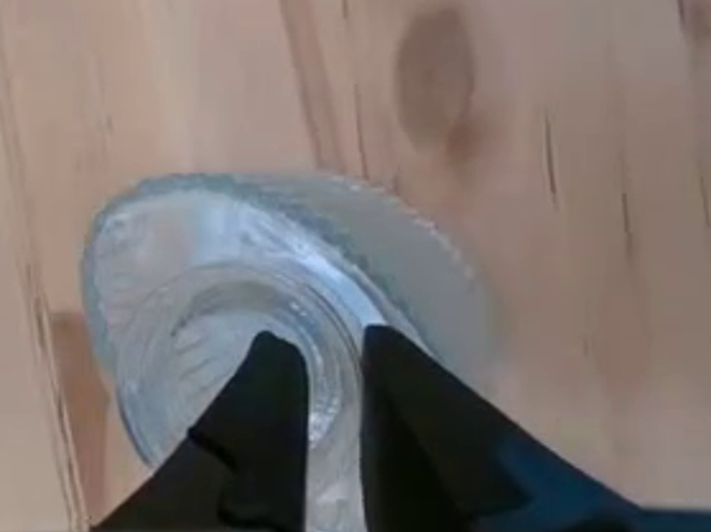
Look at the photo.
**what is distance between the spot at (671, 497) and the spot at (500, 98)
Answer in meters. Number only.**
0.09

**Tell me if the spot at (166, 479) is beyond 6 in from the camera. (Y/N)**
N.

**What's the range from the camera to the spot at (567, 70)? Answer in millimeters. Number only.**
168

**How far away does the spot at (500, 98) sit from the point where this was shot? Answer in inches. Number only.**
7

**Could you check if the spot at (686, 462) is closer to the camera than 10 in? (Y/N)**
Y.

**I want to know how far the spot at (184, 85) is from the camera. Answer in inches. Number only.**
8

